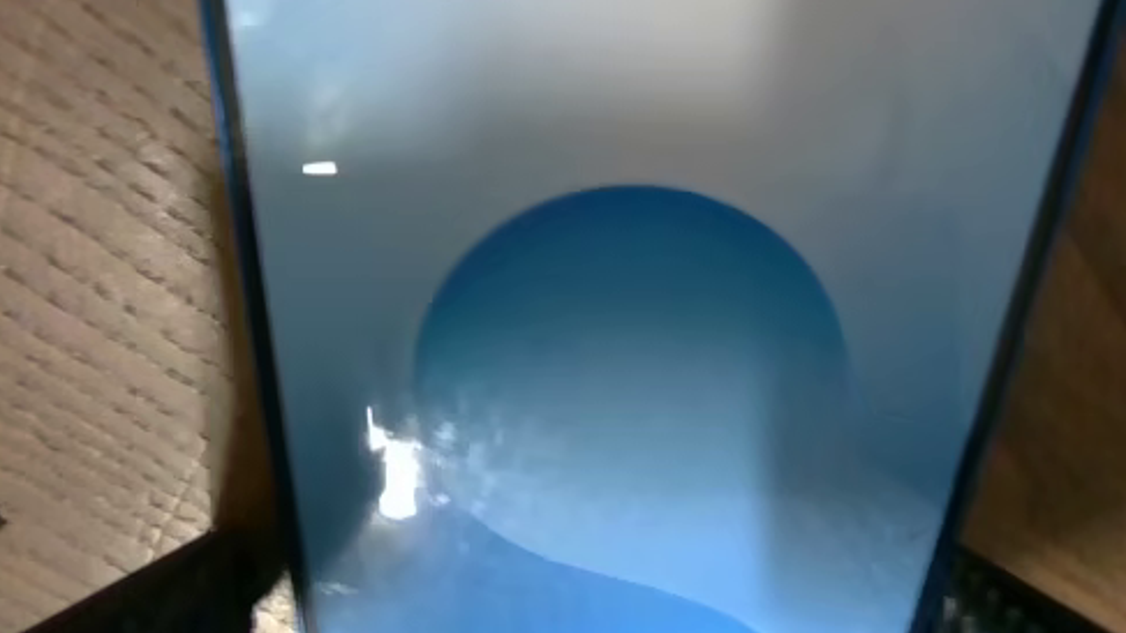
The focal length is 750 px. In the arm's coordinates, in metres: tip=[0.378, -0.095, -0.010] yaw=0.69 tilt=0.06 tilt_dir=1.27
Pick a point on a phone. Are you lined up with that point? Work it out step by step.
Phone: at (650, 137)
Spot straight below the gripper: (578, 578)
Gap right in the picture ≈ 0.005 m
Gap up in the picture ≈ 0.057 m
Picture right, in the arm's axes = (cos(yaw), sin(yaw)) = (cos(0.69), sin(0.69)) = (0.771, 0.637)
Picture up, in the arm's axes = (-sin(yaw), cos(yaw)) = (-0.637, 0.771)
Move = gap right * picture right + gap up * picture up = 0.005 * (0.771, 0.637) + 0.057 * (-0.637, 0.771) = (-0.032, 0.047) m
Target = tip + move = (0.378, -0.095) + (-0.032, 0.047) = (0.346, -0.048) m
Distance to move = sqrt((-0.032)^2 + 0.047^2) = 0.057 m
Lined up (within 0.02 m)? 0.057 >= 0.02, so no
